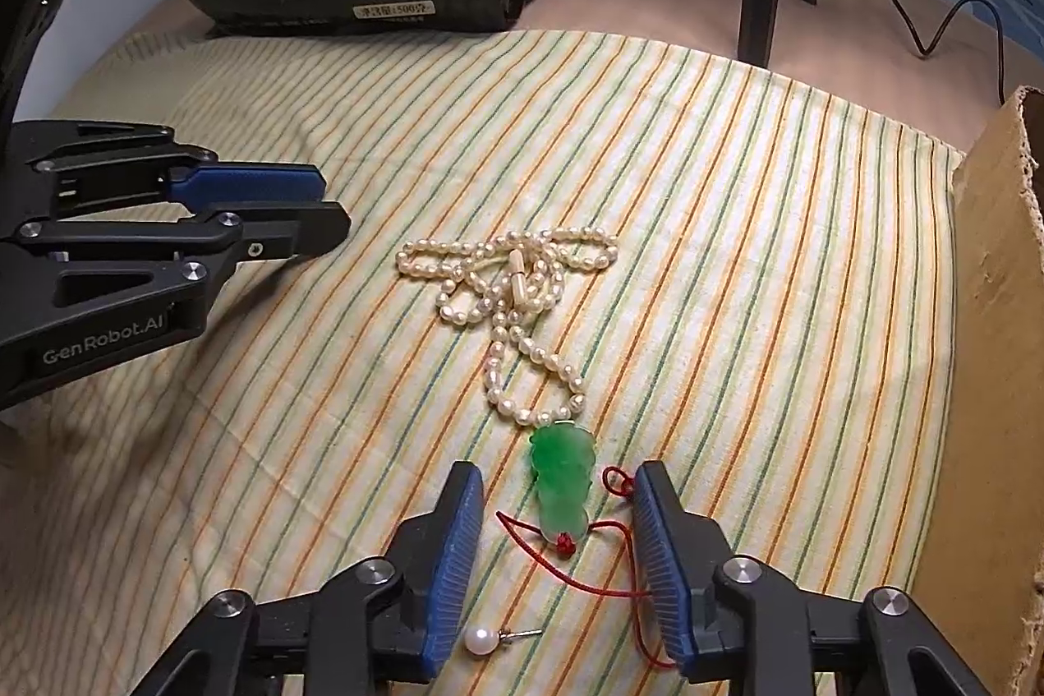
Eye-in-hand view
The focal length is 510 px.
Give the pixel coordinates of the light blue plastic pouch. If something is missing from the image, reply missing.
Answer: missing
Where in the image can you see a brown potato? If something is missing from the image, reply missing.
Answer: missing
